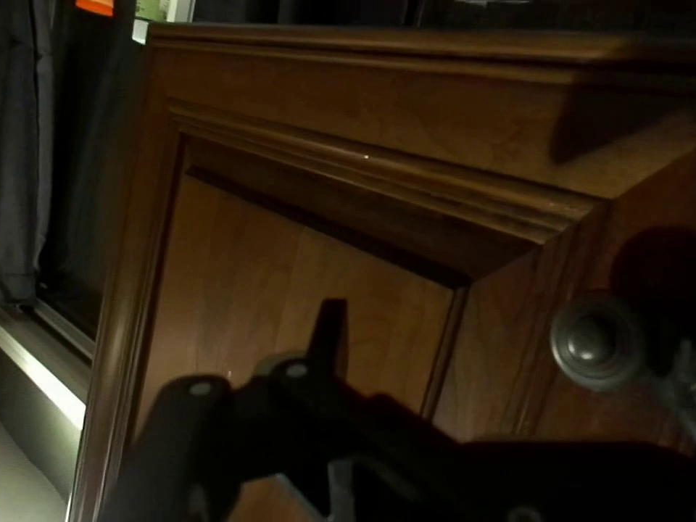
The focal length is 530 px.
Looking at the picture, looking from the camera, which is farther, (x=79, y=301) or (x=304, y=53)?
(x=79, y=301)

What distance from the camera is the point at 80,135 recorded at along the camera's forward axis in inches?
65.06

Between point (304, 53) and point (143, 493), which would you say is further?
point (304, 53)

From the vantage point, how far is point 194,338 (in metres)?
0.400

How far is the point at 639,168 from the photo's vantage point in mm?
185

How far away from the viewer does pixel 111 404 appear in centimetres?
48.1

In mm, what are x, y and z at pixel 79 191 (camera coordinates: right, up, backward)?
(-799, 209, -1661)

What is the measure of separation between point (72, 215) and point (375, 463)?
1.800 meters

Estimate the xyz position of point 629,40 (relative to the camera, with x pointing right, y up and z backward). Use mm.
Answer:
(104, 81, -189)

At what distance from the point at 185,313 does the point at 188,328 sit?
0.012 metres

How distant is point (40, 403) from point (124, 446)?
46.51 inches

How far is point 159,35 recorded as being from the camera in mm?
424

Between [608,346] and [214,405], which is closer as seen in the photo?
[214,405]

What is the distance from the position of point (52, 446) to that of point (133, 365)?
1.198 metres

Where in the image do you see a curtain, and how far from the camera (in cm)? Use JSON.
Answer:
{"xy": [11, 160], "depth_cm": 156.9}

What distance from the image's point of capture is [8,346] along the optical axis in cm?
159.3

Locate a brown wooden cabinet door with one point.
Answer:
[296, 246]

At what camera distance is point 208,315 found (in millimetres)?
388

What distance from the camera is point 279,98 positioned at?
1.085 ft

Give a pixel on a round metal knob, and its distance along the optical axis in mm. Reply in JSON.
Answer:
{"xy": [591, 345], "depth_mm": 162}
